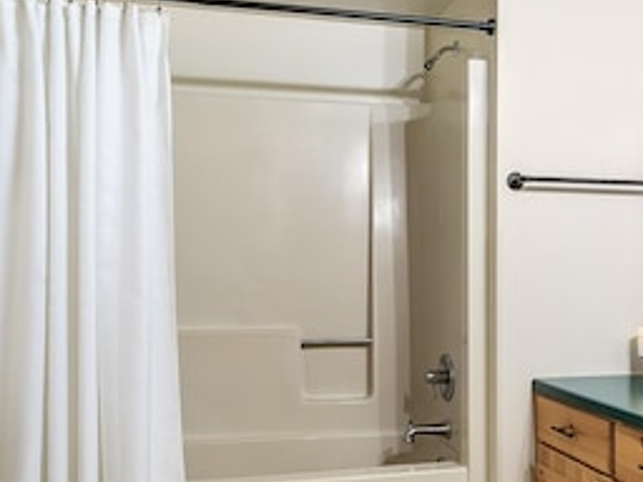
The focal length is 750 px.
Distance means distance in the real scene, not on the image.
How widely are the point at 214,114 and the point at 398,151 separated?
0.85m

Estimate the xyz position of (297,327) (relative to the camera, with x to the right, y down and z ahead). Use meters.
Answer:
(-0.09, 0.40, 3.48)

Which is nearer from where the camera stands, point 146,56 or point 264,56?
point 146,56

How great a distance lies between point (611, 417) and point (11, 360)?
5.59 ft

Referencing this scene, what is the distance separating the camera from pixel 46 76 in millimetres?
2312

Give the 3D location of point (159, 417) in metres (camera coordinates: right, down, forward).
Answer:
(-0.46, 0.53, 2.27)

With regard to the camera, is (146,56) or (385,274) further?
(385,274)

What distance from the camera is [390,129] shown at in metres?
3.56

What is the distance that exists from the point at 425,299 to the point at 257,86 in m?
1.24

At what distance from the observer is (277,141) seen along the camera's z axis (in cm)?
351

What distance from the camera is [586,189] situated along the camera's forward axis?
2.53 m

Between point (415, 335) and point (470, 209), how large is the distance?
977 mm

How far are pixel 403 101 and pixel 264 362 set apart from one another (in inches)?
54.2

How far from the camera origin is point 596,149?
2.56m

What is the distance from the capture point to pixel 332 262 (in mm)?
3518

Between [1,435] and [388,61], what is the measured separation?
2.27 meters

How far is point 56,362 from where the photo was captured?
2.22 meters

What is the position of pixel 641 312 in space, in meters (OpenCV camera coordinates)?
(1.15, 0.26, 2.54)

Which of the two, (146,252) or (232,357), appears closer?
(146,252)

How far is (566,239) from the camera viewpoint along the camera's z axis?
8.28ft

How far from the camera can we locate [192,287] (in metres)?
3.46
